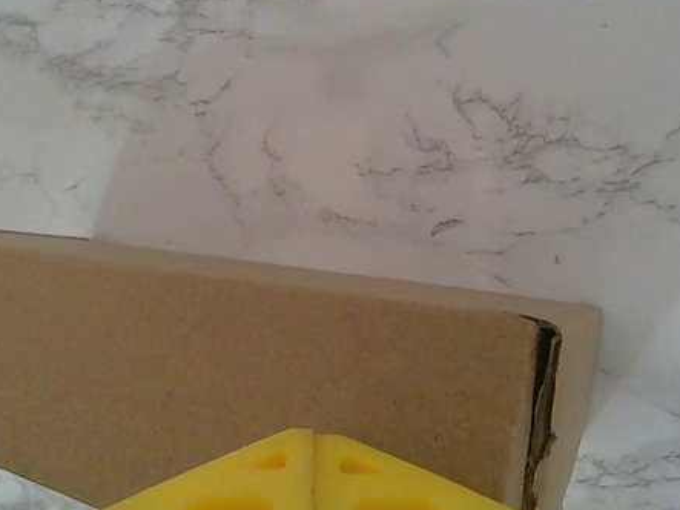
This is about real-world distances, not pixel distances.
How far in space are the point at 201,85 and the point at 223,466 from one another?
0.293m

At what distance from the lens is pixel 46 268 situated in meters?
0.141

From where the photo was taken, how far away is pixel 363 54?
0.296 meters

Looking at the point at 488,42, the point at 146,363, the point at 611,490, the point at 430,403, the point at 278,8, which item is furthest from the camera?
the point at 278,8

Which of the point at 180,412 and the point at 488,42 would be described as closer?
the point at 180,412

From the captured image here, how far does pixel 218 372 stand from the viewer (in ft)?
0.382

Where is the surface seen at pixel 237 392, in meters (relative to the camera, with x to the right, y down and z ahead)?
(-0.019, 0.026, 0.114)

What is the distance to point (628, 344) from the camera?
0.778 ft

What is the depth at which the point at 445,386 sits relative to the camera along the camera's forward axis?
100 mm

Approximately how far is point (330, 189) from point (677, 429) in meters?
0.174

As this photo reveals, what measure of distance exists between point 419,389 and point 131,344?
0.063m

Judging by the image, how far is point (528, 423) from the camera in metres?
0.097

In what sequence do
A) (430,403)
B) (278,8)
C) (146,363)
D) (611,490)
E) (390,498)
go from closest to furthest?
(390,498) < (430,403) < (146,363) < (611,490) < (278,8)

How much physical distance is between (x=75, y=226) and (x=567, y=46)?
0.959 ft

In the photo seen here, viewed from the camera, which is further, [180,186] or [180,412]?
[180,186]

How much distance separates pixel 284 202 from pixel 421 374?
21.5 cm

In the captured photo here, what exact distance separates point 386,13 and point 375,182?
0.084 meters

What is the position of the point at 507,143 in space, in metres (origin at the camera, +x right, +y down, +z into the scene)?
(0.072, -0.048, 0.263)

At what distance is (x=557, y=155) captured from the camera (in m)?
0.254

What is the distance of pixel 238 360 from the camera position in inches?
4.53

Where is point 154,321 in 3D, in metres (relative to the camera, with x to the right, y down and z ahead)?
(-0.039, 0.014, 0.124)

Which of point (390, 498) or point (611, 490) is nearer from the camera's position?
point (390, 498)

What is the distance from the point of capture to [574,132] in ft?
0.827
